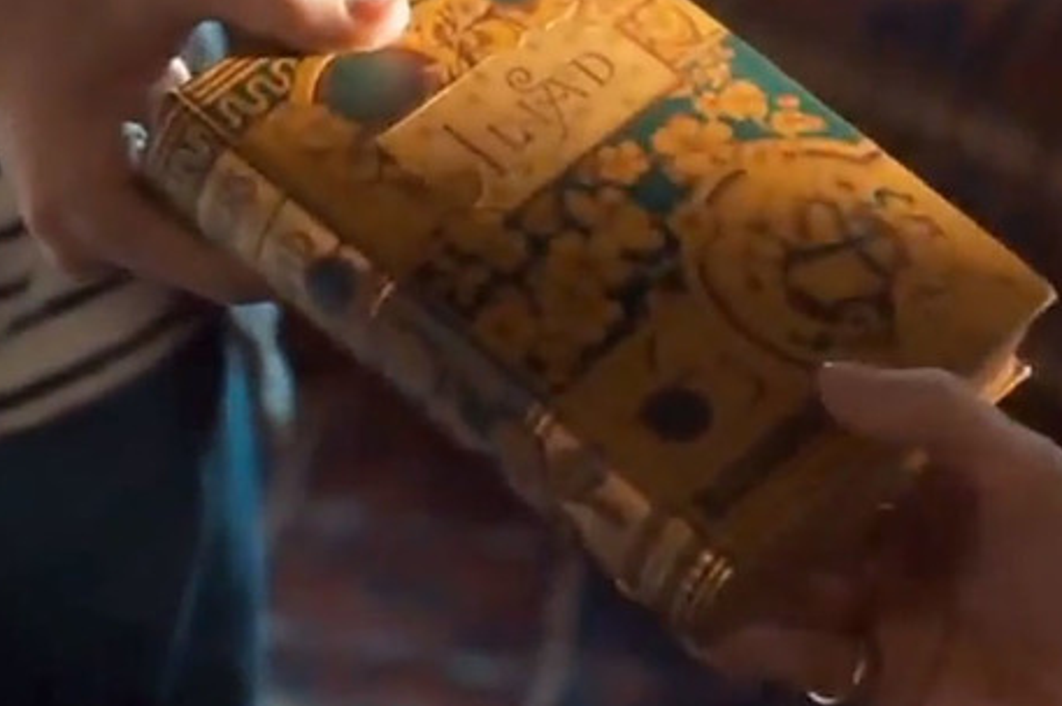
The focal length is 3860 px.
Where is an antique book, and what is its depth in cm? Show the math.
Position in the image: (596, 247)
Edge pixels: (233, 59), (909, 463)
Size in pixels = √((909 - 233)² + (463 - 59)²) = 788 px
Actual size ≈ 19.4 cm
Distance from the camera = focal length · actual size / size in pixels = 3860 · 19.4 / 788 = 95.0 cm
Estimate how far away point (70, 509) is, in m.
1.144
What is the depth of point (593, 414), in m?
0.922
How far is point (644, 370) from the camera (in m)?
0.931
